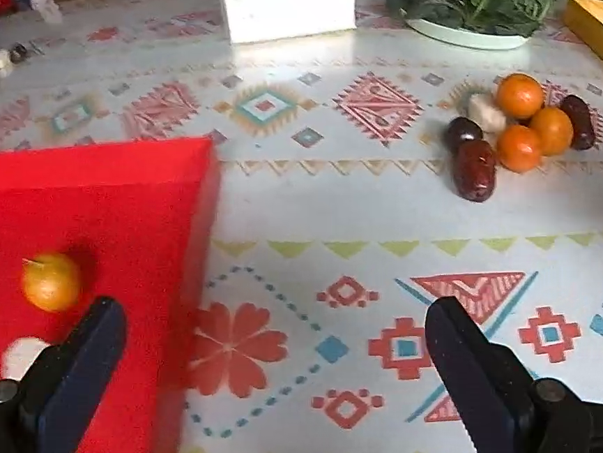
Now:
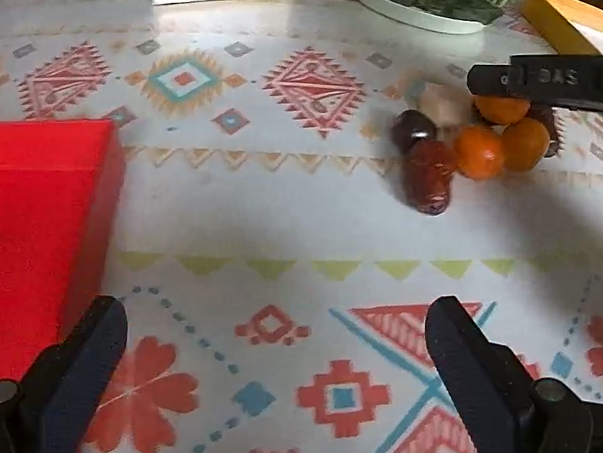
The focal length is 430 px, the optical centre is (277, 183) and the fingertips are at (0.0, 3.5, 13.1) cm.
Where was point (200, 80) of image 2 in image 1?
[279, 106]
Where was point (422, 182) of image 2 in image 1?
[470, 176]
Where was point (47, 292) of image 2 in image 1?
[158, 274]
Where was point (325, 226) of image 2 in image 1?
[389, 215]
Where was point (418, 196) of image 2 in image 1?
[467, 187]
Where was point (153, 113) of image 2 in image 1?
[241, 134]
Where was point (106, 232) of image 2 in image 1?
[207, 227]
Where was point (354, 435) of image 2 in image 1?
[415, 378]
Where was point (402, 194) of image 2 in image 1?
[454, 187]
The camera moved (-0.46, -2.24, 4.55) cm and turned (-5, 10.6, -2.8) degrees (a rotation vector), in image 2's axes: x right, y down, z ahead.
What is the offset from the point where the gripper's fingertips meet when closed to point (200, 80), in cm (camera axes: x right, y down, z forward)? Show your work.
Match in image 1: (279, 106)
Lens distortion: too large to triangulate
Depth ~ 28.9 cm
Right of the camera ~ -5.3 cm
Down from the camera ~ -7.1 cm
From the fingertips = (right, down, depth) - fingertips = (-5.3, -7.1, 28.9) - (0.0, 3.5, 13.1) = (-5.3, -10.6, 15.8) cm
Between the fingers? no
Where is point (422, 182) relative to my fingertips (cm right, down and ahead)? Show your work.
Match in image 1: (470, 176)
Lens distortion: too large to triangulate
Depth ~ 21.5 cm
Right of the camera ~ 7.6 cm
Down from the camera ~ 0.0 cm
From the fingertips = (right, down, depth) - fingertips = (7.6, 0.0, 21.5) - (0.0, 3.5, 13.1) = (7.6, -3.5, 8.4) cm
Between the fingers? no
